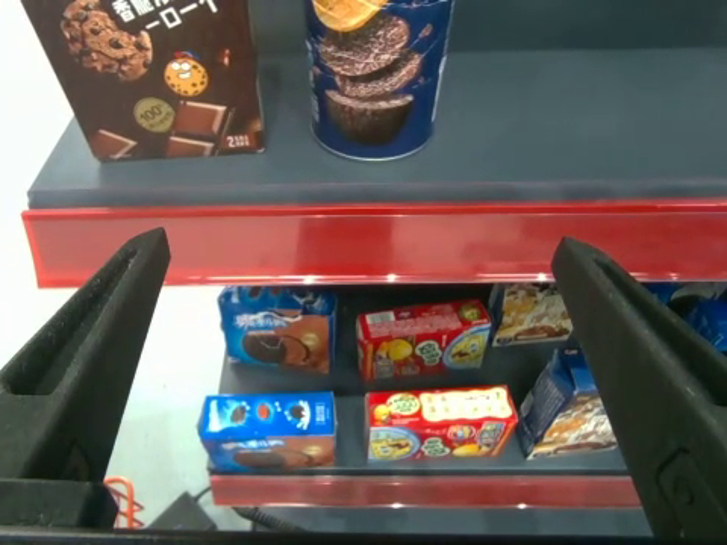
distance from the blue can at (373, 68) to the cookie box at (146, 68): 10.0 centimeters
distance from the point at (662, 368) to the point at (226, 474): 48.9 centimeters
distance from the point at (406, 217) to the point at (580, 179): 8.4 centimeters
distance from the point at (294, 323) to the point at (400, 509): 24.3 centimeters
closer: the blue can at (373, 68) or the point at (580, 179): the blue can at (373, 68)
the point at (662, 368) depth estimate: 8.9 centimeters
